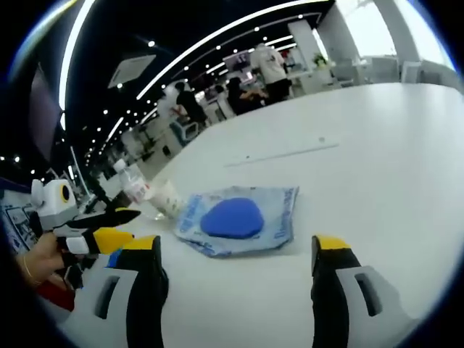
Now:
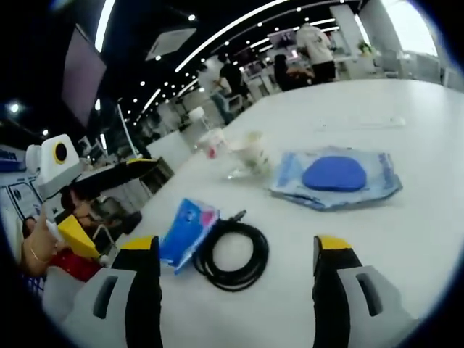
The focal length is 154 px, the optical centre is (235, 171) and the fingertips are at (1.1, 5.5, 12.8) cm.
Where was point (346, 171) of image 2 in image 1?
[241, 216]
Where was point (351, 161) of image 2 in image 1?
[251, 203]
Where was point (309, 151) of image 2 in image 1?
[212, 194]
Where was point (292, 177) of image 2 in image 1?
[195, 222]
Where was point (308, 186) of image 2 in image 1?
[205, 232]
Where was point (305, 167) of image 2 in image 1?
[206, 211]
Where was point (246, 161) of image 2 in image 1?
[157, 208]
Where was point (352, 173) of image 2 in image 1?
[247, 218]
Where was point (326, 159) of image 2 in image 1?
[227, 203]
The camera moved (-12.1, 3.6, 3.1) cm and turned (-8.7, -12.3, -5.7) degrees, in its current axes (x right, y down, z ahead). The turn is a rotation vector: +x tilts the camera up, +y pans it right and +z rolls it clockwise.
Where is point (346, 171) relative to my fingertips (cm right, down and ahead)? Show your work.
Same point in image 1: (241, 216)
Lens distortion: too large to triangulate
Depth ~ 19.5 cm
Right of the camera ~ 17.3 cm
Down from the camera ~ 0.0 cm
Offset = (right, down, depth) - fingertips = (17.3, 0.0, 19.5) - (1.1, 5.5, 12.8) = (16.2, -5.5, 6.7) cm
Between the fingers? no
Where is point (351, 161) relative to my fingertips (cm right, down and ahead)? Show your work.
Same point in image 1: (251, 203)
Lens distortion: too large to triangulate
Depth ~ 20.1 cm
Right of the camera ~ 19.3 cm
Down from the camera ~ -1.6 cm
Offset = (right, down, depth) - fingertips = (19.3, -1.6, 20.1) - (1.1, 5.5, 12.8) = (18.2, -7.1, 7.3) cm
Between the fingers? no
